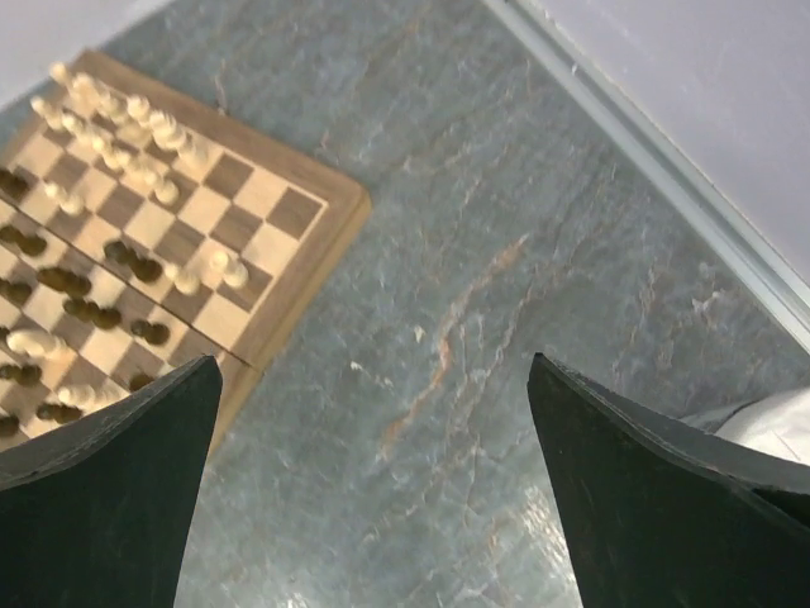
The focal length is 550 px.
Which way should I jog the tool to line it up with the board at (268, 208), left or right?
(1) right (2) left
(2)
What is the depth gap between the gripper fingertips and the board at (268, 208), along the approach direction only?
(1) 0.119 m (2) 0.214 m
(2)
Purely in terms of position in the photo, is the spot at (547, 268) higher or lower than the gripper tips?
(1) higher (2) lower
(1)
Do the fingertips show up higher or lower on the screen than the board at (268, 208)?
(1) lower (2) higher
(1)
